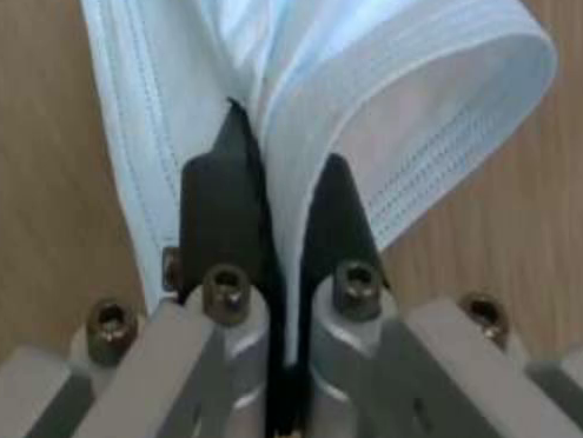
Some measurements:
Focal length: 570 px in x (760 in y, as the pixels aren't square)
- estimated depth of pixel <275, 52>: 13.6 centimetres.
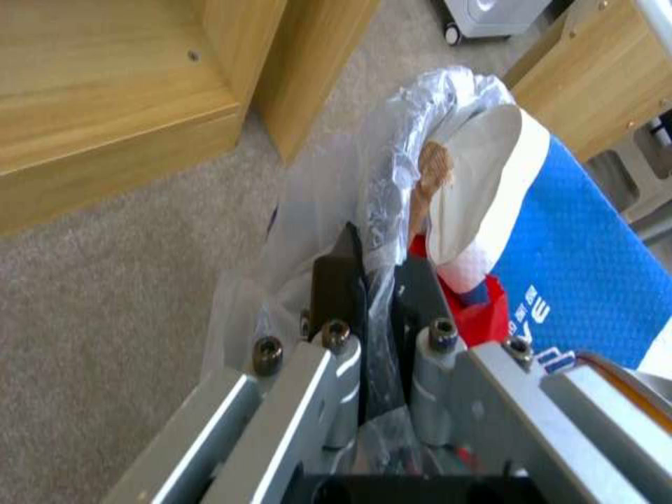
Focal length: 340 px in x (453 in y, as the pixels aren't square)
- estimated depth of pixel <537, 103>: 90.6 centimetres.
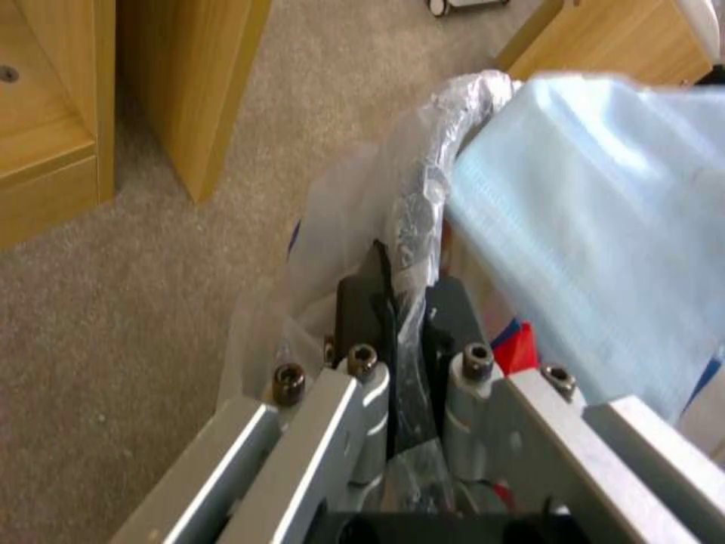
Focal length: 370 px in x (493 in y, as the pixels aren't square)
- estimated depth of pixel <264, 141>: 58.3 centimetres.
